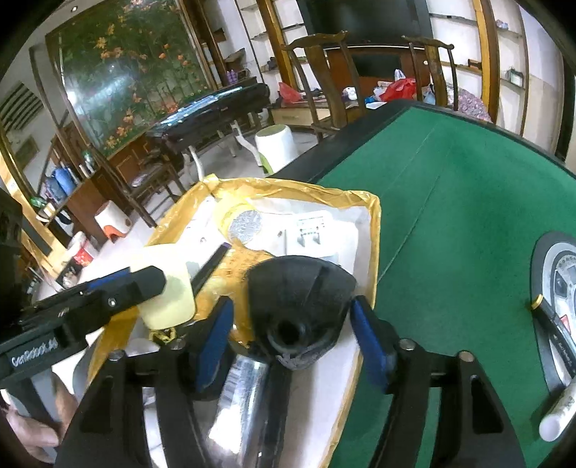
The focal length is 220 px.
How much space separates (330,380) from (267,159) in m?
1.53

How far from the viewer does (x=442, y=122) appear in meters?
0.32

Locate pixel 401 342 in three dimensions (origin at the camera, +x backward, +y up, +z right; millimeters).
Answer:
(-71, -41, 44)

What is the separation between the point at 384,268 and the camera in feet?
0.53

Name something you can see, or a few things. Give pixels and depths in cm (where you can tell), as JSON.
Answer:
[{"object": "black pen", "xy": [552, 325]}, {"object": "black ribbed disc", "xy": [299, 292], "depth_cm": 10.8}, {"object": "white tube", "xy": [560, 416]}]

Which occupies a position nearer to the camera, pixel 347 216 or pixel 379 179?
pixel 347 216

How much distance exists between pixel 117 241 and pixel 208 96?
1.57 m

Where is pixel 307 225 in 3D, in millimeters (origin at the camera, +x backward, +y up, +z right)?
(-168, 6, 15)

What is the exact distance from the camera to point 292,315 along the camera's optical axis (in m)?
0.10

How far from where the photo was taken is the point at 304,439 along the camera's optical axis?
0.09m

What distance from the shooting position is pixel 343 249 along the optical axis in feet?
0.55

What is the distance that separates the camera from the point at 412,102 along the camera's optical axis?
0.42 meters

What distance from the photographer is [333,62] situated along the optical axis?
1.71m

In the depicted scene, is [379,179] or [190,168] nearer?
[379,179]

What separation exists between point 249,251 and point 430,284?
143 millimetres

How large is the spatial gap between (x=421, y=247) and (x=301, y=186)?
117 mm

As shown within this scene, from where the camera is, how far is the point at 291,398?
0.361 ft

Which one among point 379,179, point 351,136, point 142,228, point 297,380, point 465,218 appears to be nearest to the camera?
point 297,380
